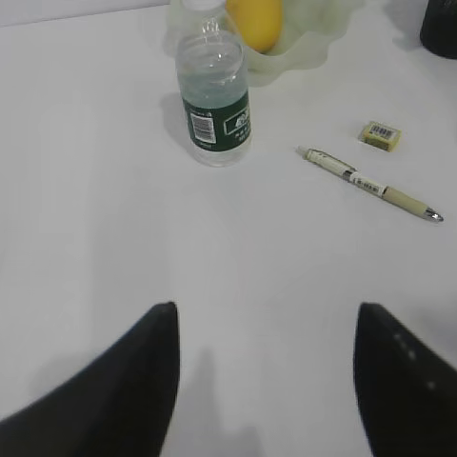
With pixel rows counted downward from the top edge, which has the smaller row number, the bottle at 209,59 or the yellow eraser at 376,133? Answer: the bottle
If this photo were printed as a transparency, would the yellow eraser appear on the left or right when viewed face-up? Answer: right
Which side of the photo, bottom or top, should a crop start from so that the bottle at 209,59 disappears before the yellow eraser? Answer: top
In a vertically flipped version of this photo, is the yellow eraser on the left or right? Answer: right
